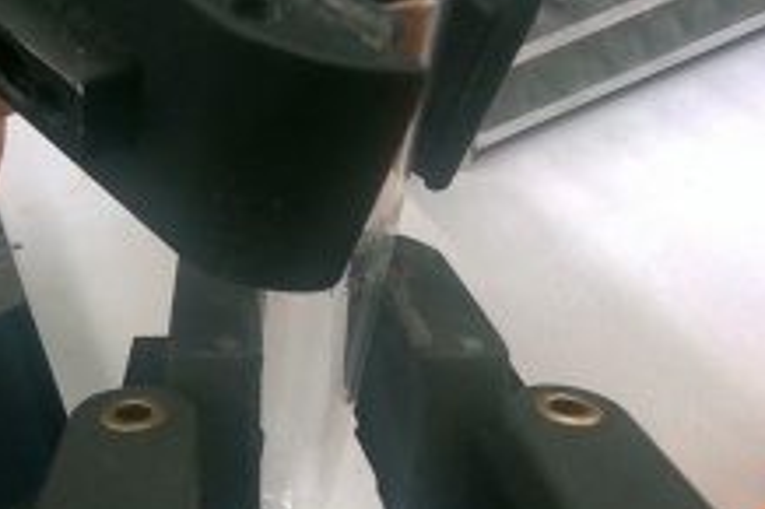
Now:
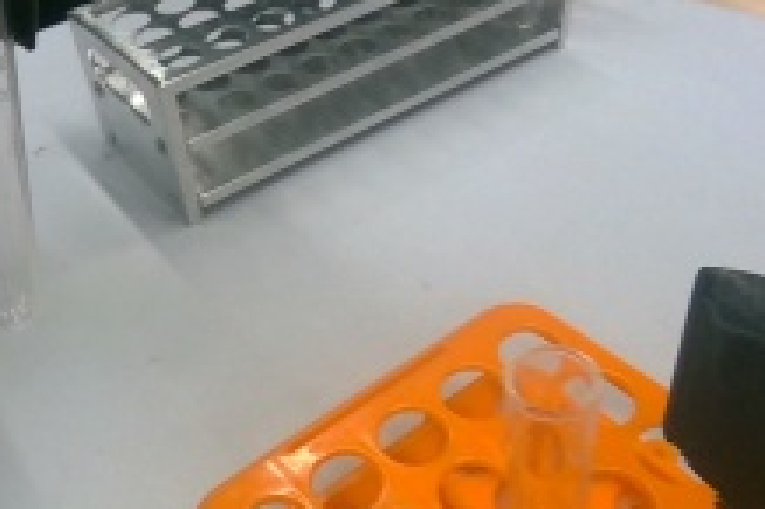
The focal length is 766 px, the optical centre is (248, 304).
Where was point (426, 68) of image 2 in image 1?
out of view
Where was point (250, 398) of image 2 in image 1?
hidden
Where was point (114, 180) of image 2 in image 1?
hidden
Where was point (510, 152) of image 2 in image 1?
out of view
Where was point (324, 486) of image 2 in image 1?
out of view
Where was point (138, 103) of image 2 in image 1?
hidden
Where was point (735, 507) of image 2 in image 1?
on the gripper
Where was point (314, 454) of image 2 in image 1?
out of view
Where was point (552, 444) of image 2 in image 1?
out of view
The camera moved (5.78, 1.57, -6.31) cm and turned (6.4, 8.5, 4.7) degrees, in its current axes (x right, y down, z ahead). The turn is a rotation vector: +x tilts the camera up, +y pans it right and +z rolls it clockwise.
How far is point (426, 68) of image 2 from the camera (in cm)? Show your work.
Same point in image 1: out of view, so can't triangulate
Estimated depth ≈ 38.8 cm
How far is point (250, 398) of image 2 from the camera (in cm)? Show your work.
Same point in image 1: hidden, so can't triangulate
Estimated depth ≈ 27.8 cm
